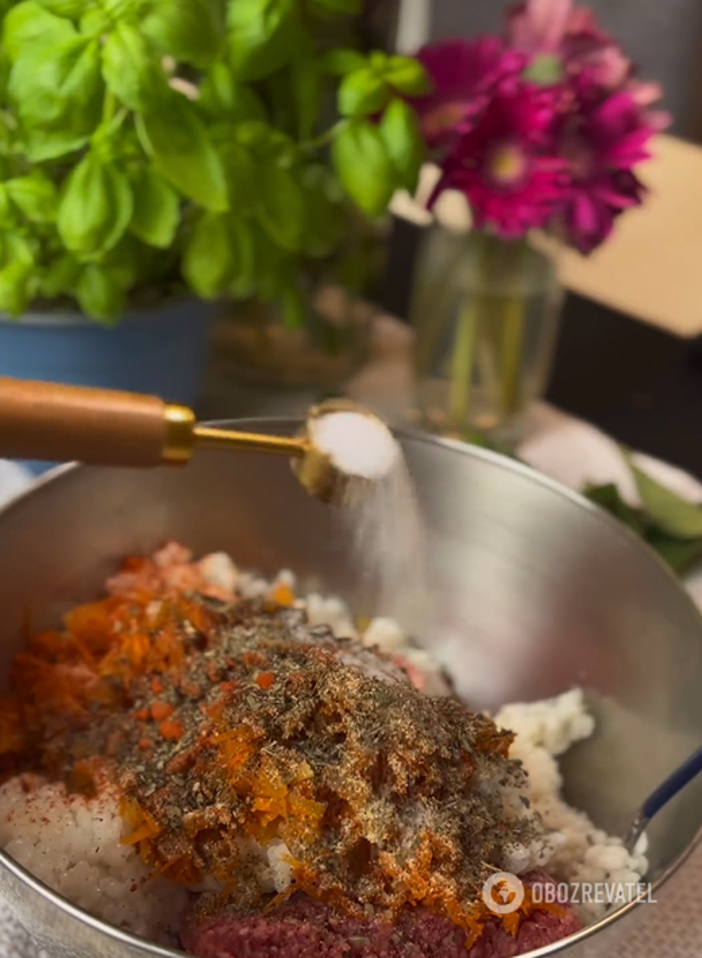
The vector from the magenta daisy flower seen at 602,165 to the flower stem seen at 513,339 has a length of 0.126 m.
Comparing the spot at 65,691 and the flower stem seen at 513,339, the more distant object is the flower stem seen at 513,339.
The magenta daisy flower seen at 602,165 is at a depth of 0.836 m.
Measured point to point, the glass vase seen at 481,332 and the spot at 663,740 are 0.317 m apart.
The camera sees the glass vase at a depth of 0.917 m.
